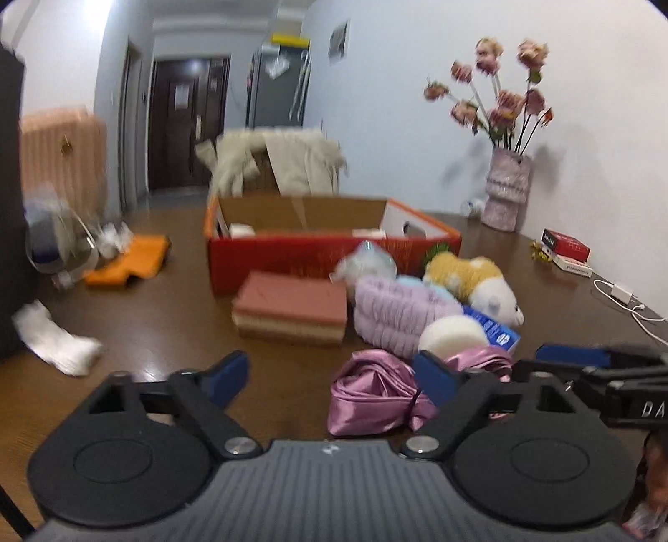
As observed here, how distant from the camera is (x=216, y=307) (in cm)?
30.9

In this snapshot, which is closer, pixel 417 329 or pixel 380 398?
pixel 380 398

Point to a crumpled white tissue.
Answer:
(54, 338)

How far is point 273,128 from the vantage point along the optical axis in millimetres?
2748

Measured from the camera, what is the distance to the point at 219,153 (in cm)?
108.0

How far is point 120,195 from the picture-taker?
283.4 cm

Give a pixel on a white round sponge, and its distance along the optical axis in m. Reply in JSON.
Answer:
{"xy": [452, 331], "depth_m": 0.217}

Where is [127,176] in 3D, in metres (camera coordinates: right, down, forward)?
(-2.535, -1.254, 3.106)

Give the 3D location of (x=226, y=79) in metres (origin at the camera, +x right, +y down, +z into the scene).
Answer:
(-1.523, -2.853, 3.613)

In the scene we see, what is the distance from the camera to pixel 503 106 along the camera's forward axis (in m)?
0.610

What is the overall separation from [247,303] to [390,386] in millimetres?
141

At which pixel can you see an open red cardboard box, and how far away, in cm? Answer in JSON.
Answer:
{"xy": [292, 254], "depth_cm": 32.6}

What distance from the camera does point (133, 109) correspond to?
285.4 centimetres

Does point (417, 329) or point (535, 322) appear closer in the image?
point (417, 329)

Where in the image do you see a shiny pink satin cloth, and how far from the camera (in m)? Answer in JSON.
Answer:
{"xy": [371, 395], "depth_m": 0.182}

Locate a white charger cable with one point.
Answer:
[617, 292]

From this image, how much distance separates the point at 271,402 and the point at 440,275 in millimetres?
244

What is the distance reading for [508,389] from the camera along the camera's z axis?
0.082m

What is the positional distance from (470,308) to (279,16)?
12.841ft

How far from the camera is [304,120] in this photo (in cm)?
276.7

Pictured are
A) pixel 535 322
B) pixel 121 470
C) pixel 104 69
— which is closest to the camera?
pixel 121 470

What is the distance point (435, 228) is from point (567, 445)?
1.419 ft

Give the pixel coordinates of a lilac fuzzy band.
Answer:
[397,311]
